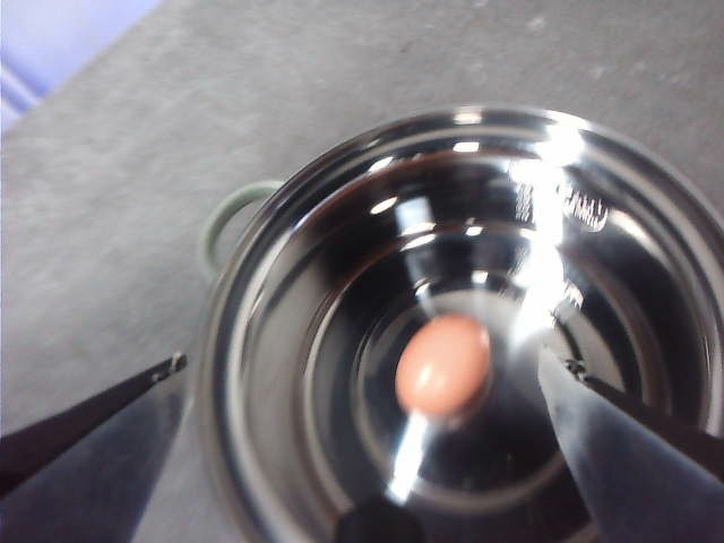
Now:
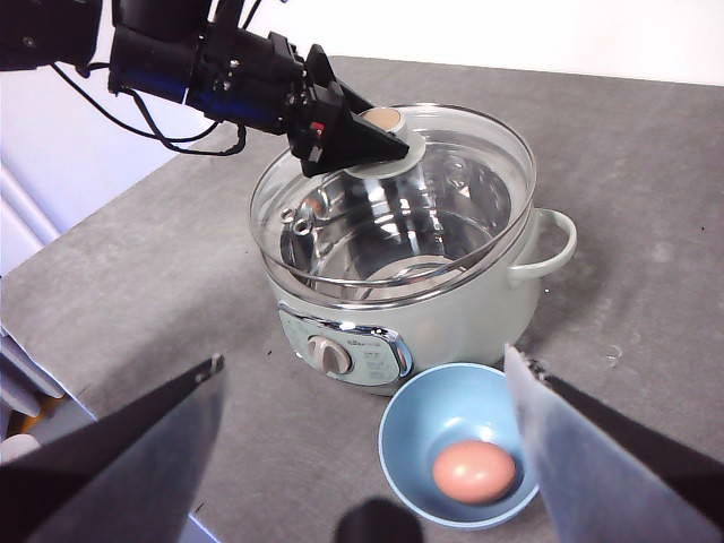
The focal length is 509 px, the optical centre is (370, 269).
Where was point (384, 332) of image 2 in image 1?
out of view
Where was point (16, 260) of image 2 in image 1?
out of view
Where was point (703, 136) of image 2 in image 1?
out of view
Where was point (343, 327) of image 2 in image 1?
out of view
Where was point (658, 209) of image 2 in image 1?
out of view
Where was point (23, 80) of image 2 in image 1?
out of view
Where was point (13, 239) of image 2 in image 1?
out of view
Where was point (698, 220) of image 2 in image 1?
out of view
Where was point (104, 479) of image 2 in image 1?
on the gripper
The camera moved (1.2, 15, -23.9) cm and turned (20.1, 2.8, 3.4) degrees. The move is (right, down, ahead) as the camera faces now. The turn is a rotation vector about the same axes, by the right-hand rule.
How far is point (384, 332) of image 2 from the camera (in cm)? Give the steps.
Match in image 1: out of view, so can't triangulate
Depth ≈ 36.8 cm
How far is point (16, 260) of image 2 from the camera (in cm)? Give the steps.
Match in image 1: out of view, so can't triangulate
Depth ≈ 135.0 cm
